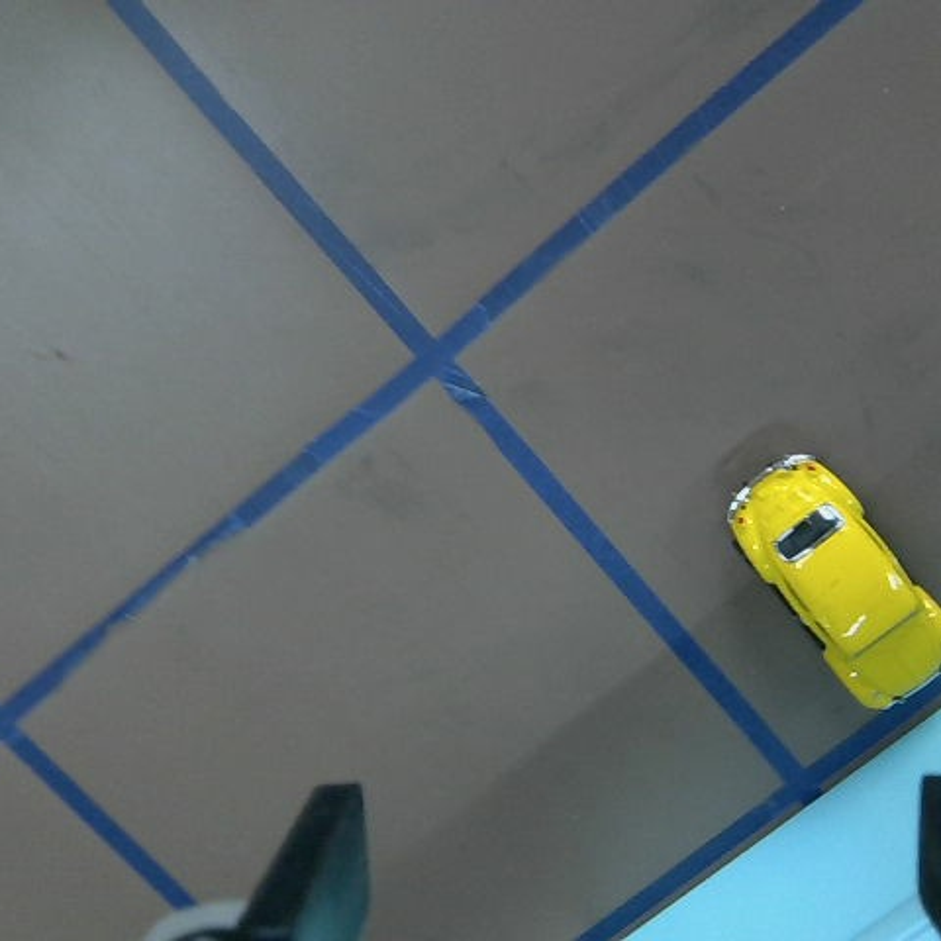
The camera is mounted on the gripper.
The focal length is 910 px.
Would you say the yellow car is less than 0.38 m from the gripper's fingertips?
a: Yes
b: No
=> a
